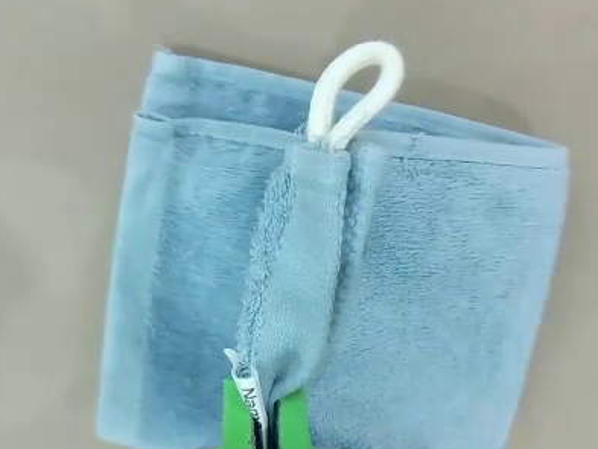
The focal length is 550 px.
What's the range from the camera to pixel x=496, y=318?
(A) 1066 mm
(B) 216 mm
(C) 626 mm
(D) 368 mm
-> (B) 216 mm
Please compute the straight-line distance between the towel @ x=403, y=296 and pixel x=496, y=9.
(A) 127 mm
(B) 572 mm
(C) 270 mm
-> (A) 127 mm
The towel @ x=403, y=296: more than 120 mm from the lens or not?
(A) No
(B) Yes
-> (B) Yes
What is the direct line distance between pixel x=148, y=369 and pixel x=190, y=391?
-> 21 mm
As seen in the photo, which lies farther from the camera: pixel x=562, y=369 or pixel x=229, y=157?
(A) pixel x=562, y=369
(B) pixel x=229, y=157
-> (A) pixel x=562, y=369
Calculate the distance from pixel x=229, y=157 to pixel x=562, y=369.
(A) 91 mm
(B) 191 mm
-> (B) 191 mm
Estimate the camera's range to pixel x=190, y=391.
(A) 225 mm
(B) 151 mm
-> (A) 225 mm
